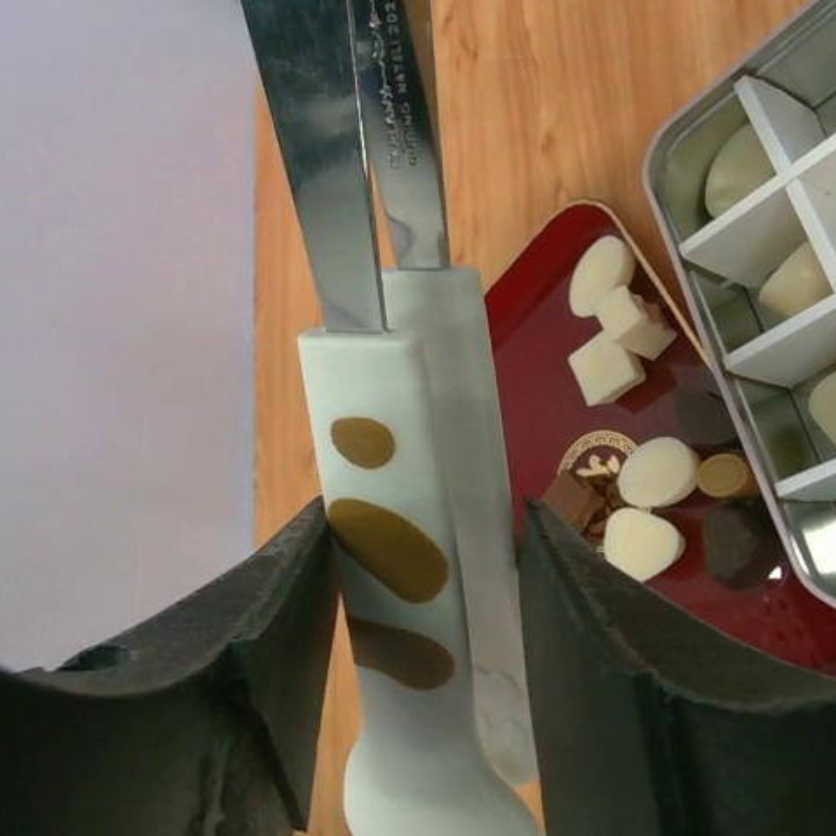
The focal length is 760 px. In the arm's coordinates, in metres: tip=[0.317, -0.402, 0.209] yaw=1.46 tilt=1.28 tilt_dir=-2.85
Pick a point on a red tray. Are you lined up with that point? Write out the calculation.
Red tray: at (563, 434)
Spot straight below the gripper: (790, 534)
Offset right in the picture: about -0.130 m
Offset up in the picture: about 0.053 m
Picture right, in the arm's axes = (cos(yaw), sin(yaw)) = (cos(1.46), sin(1.46)) = (0.111, 0.994)
Picture up, in the arm's axes = (-sin(yaw), cos(yaw)) = (-0.994, 0.111)
Move = offset right * picture right + offset up * picture up = -0.130 * (0.111, 0.994) + 0.053 * (-0.994, 0.111) = (-0.067, -0.123) m
Target = tip + move = (0.317, -0.402) + (-0.067, -0.123) = (0.250, -0.525) m
Distance to move = sqrt((-0.067)^2 + (-0.123)^2) = 0.140 m
Lined up (within 0.02 m)? 0.140 >= 0.02, so no
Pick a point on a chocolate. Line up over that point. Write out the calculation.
Chocolate: at (744, 547)
Spot straight below the gripper: (790, 534)
Offset right in the picture: about -0.032 m
Offset up in the picture: about -0.003 m
Picture right, in the arm's axes = (cos(yaw), sin(yaw)) = (cos(1.46), sin(1.46)) = (0.111, 0.994)
Picture up, in the arm's axes = (-sin(yaw), cos(yaw)) = (-0.994, 0.111)
Move = offset right * picture right + offset up * picture up = -0.032 * (0.111, 0.994) + (-0.003) * (-0.994, 0.111) = (-0.001, -0.032) m
Target = tip + move = (0.317, -0.402) + (-0.001, -0.032) = (0.316, -0.434) m
Distance to move = sqrt((-0.001)^2 + (-0.032)^2) = 0.032 m
Lined up to begin with (within 0.02 m)? 0.032 >= 0.02, so no
